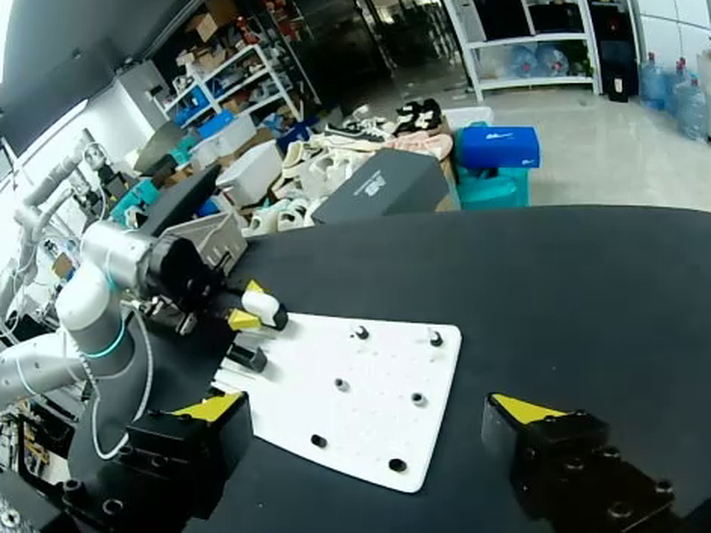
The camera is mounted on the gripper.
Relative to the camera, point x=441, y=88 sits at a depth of 321.9 cm.
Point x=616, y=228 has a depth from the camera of 27.8 cm.
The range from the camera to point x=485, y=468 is 19.5 cm.
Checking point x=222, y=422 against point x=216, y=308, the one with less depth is point x=222, y=422.
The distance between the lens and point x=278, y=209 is 107.0 cm.
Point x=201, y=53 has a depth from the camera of 300.9 cm.
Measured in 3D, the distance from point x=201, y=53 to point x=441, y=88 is 300.5 cm.
